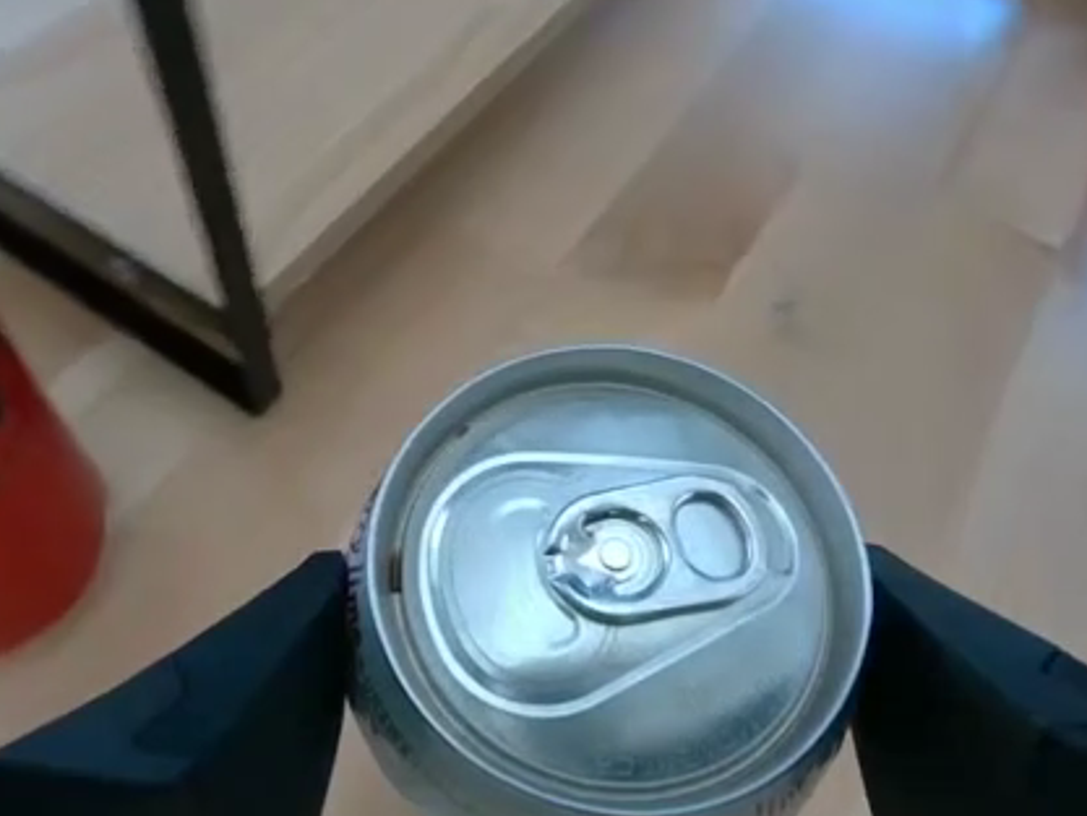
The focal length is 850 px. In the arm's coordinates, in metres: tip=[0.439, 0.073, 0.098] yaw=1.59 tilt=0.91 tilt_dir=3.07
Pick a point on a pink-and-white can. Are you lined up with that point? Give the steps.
Pink-and-white can: pixel (608, 577)
Spot straight below the gripper: (549, 589)
Error right in the picture ~ 0.002 m
Error up in the picture ~ -0.007 m
Picture right, in the arm's axes = (cos(yaw), sin(yaw)) = (cos(1.59), sin(1.59)) = (-0.019, 1.000)
Picture up, in the arm's axes = (-sin(yaw), cos(yaw)) = (-1.000, -0.019)
Move = error right * picture right + error up * picture up = 0.002 * (-0.019, 1.000) + (-0.007) * (-1.000, -0.019) = (0.007, 0.002) m
New position = tip + move = (0.439, 0.073) + (0.007, 0.002) = (0.446, 0.075) m
Length of the move = sqrt(0.007**2 + 0.002**2) = 0.007 m
Lined up (within 0.02 m)? 0.007 < 0.02, so yes
